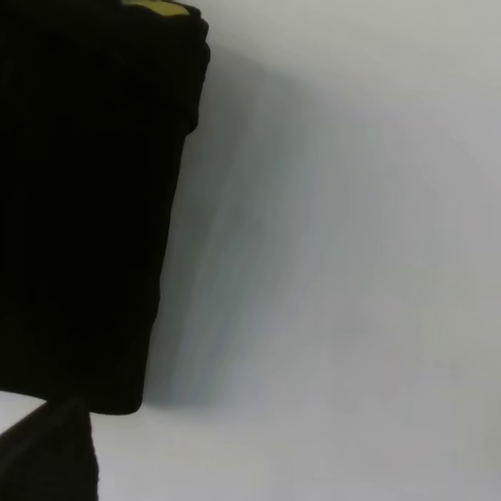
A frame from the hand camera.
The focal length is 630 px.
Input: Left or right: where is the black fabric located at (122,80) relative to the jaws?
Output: Left, that's it.
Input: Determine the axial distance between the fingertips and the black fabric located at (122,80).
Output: 12.5 cm ahead.
